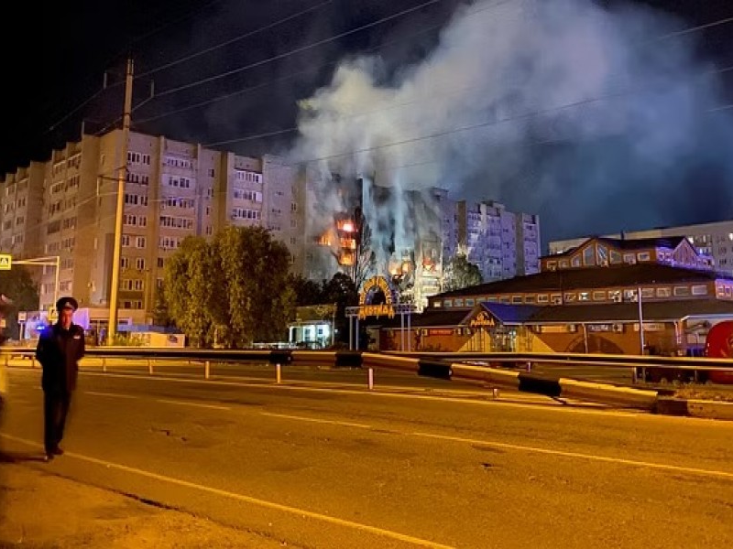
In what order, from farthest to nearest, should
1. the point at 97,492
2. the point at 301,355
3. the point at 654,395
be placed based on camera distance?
the point at 301,355 > the point at 654,395 > the point at 97,492

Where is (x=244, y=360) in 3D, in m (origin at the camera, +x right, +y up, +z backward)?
(-4.03, -2.86, -21.73)

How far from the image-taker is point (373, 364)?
1698 centimetres

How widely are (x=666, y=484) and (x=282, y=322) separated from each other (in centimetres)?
4950

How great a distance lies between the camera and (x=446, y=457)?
8287 millimetres

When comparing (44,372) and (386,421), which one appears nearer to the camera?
(44,372)

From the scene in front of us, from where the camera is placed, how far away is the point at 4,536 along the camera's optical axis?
544cm

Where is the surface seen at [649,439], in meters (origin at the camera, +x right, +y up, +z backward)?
(4.14, -2.42, -9.58)

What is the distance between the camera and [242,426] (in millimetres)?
10950

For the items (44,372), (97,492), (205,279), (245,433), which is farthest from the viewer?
(205,279)

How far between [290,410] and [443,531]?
778 centimetres

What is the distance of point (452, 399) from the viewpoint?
1490cm

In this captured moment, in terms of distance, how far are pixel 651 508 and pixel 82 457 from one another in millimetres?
6961

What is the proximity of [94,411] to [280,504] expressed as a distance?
8425 millimetres

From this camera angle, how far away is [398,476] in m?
7.36

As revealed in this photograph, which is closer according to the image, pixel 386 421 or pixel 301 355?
pixel 386 421

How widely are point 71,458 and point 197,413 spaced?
4.11 meters

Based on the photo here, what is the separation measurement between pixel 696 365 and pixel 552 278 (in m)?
49.1

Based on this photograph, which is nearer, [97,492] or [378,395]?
[97,492]

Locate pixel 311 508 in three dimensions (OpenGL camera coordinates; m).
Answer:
(-0.51, -2.19, -6.16)

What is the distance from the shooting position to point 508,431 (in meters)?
10.3

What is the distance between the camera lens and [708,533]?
17.3ft

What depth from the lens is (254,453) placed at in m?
8.80
